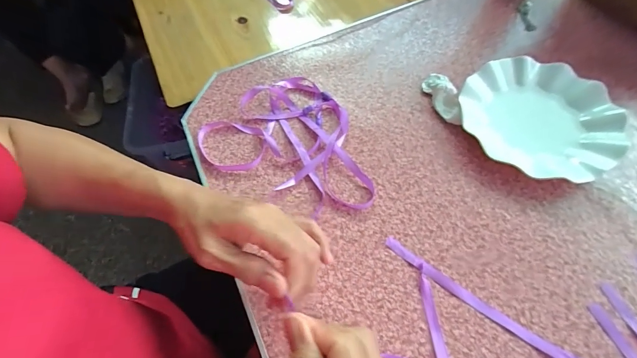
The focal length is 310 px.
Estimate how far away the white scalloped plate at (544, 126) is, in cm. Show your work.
Endpoints: (465, 80), (624, 154)
True size ≈ 21.9 cm
Apparent size = √((624 − 465)² + (154 − 80)²) = 175 px
Depth = focal length × true size / apparent size = 310 × 21.9 / 175 = 38.8 cm
